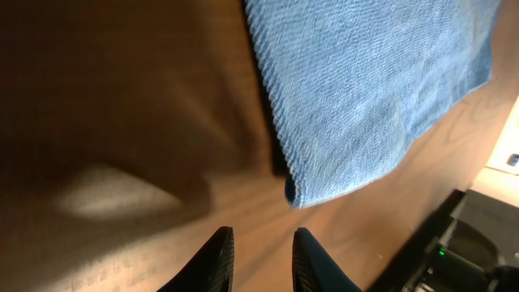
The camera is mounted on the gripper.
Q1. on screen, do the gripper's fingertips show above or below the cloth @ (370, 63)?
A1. Below

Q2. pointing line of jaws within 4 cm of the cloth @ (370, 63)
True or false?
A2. False

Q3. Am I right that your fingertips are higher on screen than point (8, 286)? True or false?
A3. True

